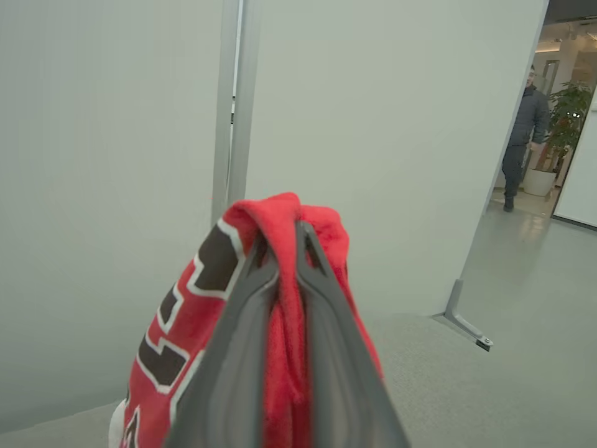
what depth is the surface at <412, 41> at 0.724 meters
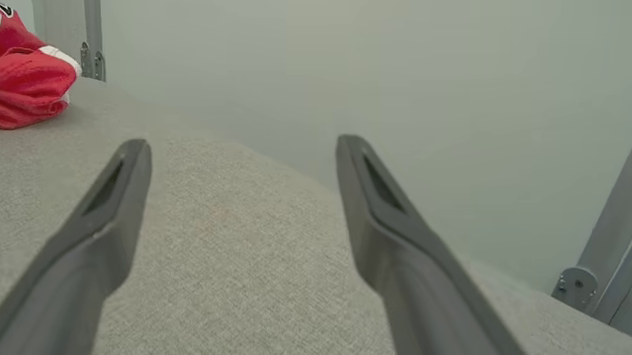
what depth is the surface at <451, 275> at 0.078 meters
